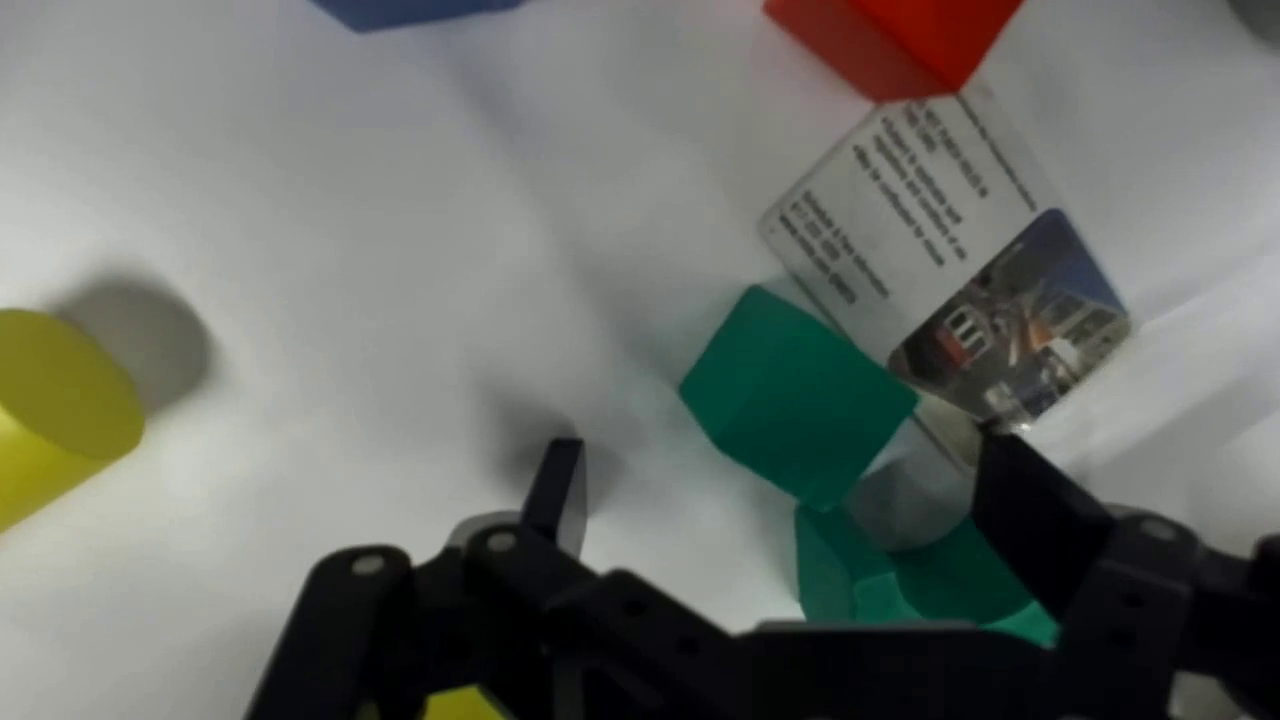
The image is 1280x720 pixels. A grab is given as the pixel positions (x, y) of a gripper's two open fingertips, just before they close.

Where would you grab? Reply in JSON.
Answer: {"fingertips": [[653, 398], [891, 358]]}

